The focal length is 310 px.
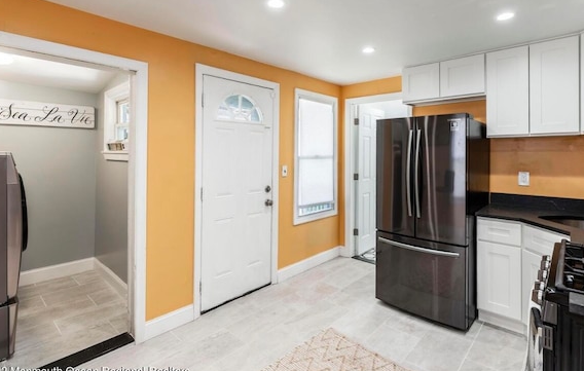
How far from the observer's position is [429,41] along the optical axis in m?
2.56

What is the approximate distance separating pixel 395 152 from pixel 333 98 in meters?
1.70

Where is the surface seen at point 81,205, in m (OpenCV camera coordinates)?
(-2.60, 0.24, 3.94)

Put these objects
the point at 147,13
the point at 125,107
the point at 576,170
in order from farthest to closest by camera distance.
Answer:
the point at 125,107, the point at 576,170, the point at 147,13

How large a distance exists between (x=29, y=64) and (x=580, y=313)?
416cm

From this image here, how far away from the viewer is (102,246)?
151 inches

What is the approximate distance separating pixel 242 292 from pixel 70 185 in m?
2.52

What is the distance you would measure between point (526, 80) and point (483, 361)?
2.23 metres

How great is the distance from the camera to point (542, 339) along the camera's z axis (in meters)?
1.07

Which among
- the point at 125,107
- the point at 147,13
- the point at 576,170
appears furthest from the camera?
the point at 125,107

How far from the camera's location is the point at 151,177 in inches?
97.9

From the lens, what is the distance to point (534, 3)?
6.27 ft

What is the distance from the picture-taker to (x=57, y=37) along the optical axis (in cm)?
203

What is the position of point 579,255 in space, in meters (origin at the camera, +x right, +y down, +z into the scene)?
(1.36, 0.33, 1.44)

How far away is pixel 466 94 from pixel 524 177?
949 millimetres

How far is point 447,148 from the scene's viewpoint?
8.20ft

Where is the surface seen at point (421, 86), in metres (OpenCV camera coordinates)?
(1.32, -1.01, 3.13)

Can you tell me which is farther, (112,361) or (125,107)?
(125,107)

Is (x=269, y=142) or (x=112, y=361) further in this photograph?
(x=269, y=142)

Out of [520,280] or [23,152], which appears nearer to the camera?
[520,280]

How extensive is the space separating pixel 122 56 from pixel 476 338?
11.4 ft

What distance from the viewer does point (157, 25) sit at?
92.1 inches

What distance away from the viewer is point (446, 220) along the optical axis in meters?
2.53
